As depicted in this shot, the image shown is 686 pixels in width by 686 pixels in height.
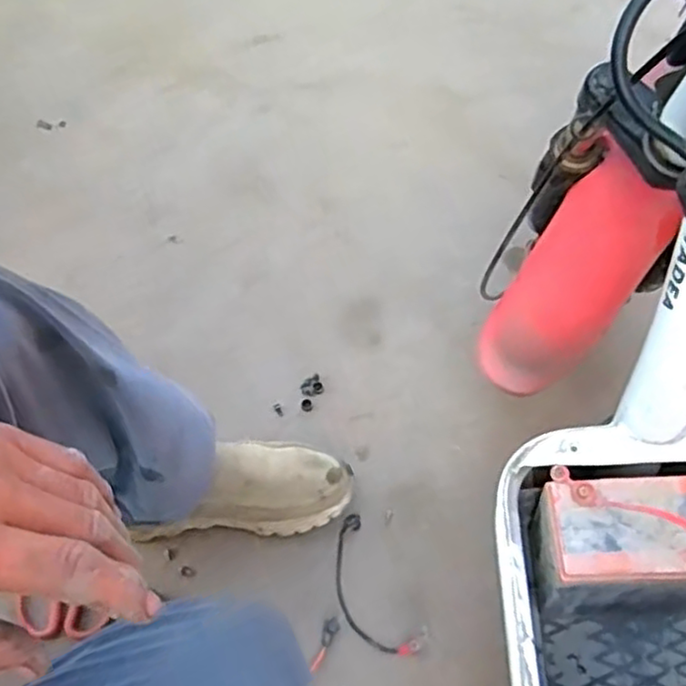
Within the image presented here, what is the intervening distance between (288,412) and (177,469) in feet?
0.908

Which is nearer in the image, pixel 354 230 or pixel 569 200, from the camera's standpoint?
pixel 569 200

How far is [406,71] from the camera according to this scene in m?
1.195

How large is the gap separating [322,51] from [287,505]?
0.810m

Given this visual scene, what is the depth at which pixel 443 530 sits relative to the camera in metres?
0.786

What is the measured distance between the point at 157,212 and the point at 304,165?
0.753ft

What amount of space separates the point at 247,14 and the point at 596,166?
2.771ft

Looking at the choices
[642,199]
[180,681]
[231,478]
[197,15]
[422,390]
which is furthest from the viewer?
[197,15]

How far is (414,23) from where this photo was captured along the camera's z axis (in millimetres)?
1232

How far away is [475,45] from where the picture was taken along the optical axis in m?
1.231

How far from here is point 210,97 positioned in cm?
112.8

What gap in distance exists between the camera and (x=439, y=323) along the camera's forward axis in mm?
904

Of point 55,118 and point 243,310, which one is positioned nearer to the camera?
point 243,310

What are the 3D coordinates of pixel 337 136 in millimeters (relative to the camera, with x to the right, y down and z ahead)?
(-8, -324, 1074)

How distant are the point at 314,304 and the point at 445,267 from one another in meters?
0.192

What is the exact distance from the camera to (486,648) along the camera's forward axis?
70.4 cm

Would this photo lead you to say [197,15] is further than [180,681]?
Yes

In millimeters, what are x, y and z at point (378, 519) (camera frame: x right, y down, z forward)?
(41, 204, 788)

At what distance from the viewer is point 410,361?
34.66 inches

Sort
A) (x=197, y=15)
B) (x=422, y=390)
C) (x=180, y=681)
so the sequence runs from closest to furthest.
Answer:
(x=180, y=681)
(x=422, y=390)
(x=197, y=15)

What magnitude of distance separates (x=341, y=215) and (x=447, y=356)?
27.4 cm

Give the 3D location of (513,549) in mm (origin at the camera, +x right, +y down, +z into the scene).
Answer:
(134, 161, 536)

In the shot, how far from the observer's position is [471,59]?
3.999 ft
